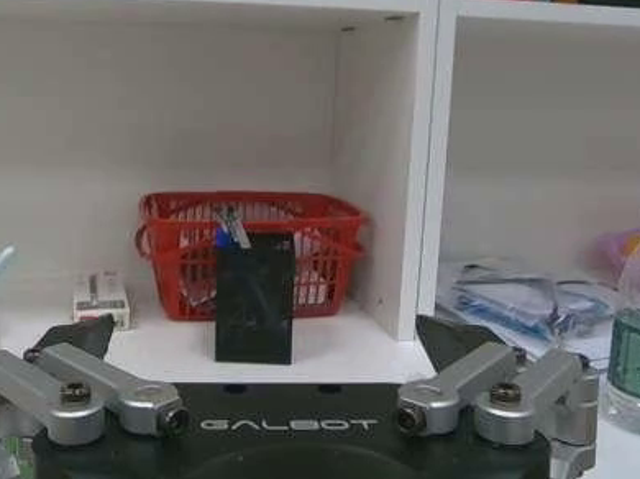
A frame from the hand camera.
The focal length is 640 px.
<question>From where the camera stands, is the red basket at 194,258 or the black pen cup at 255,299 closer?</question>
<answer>the black pen cup</answer>
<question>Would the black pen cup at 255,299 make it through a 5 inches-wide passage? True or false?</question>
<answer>true</answer>
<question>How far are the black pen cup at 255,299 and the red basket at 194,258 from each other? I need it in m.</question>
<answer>0.114 metres</answer>
